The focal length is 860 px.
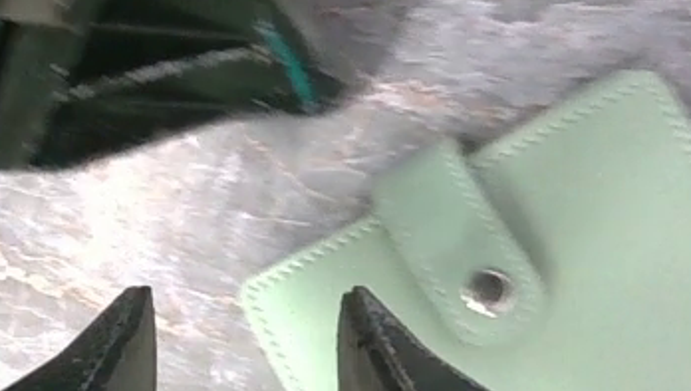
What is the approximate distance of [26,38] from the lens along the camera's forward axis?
118 millimetres

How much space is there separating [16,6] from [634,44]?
0.140 metres

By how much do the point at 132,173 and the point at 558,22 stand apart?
0.360 feet

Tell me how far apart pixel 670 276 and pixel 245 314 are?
0.101 metres

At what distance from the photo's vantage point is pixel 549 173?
182 millimetres

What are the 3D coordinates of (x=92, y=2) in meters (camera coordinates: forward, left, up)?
(0.104, 0.032, 0.024)

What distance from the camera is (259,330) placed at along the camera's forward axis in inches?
8.59

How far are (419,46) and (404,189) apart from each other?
3.5 cm

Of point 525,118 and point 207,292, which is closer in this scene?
point 525,118

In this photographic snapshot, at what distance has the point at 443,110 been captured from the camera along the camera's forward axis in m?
0.204

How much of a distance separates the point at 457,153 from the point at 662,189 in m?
0.041

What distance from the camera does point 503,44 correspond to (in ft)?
0.654

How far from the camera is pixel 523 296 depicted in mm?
184

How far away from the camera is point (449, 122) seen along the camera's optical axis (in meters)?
0.204

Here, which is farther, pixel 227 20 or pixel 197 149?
pixel 197 149

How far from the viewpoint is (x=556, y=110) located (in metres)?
0.183

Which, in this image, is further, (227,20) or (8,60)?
(227,20)

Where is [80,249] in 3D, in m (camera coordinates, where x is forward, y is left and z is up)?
(0.225, 0.072, -0.014)

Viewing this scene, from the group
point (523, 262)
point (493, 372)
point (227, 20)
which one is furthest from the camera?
point (493, 372)

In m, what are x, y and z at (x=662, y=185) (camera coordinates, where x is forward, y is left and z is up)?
(0.179, -0.063, 0.002)

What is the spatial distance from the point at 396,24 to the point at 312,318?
0.075m

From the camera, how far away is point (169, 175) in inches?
8.56

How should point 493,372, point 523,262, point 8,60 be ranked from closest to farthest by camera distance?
point 8,60, point 523,262, point 493,372
